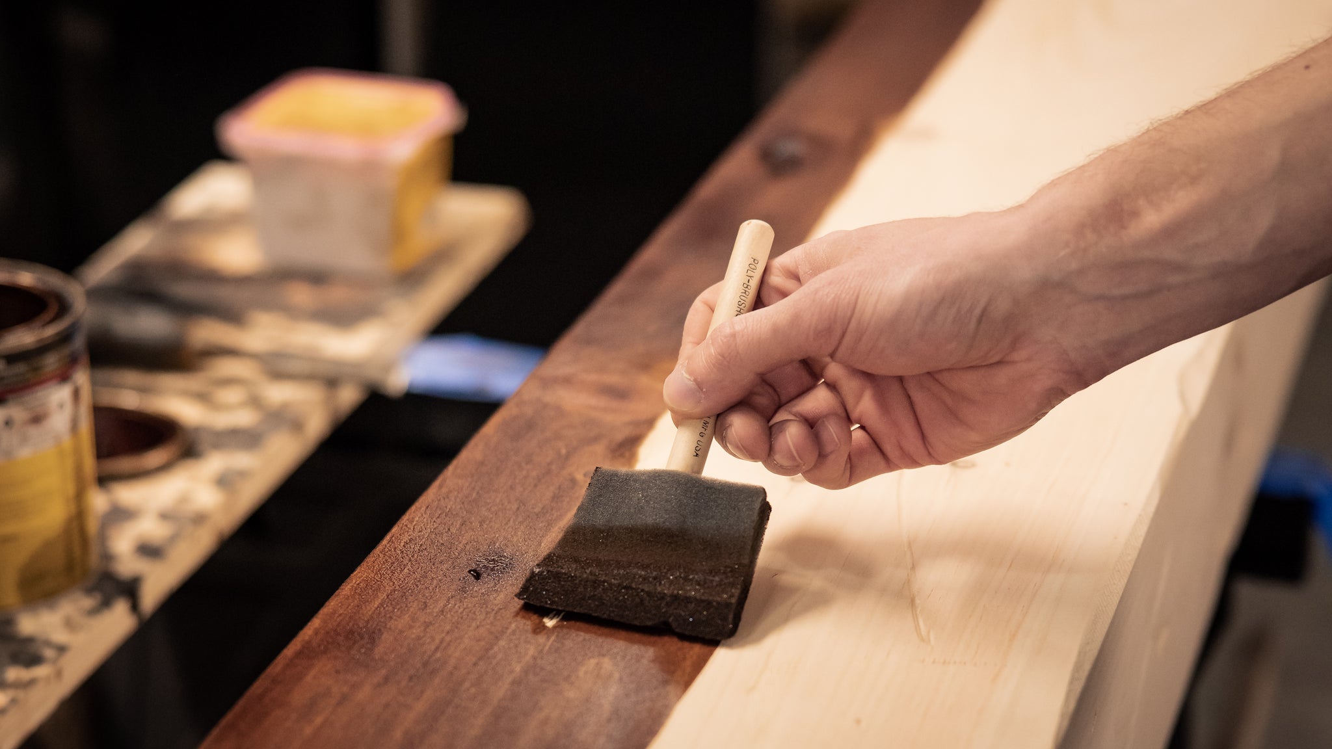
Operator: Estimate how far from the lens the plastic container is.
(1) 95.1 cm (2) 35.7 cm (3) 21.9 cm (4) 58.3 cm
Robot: 1
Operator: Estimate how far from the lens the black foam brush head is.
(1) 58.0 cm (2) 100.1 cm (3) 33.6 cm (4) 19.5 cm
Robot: 1
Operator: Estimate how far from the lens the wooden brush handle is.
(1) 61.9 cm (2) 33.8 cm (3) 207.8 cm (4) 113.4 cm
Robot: 1
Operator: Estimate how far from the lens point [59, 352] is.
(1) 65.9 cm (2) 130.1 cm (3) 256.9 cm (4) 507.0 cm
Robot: 1
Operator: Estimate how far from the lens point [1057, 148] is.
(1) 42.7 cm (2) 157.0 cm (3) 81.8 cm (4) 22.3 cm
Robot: 3
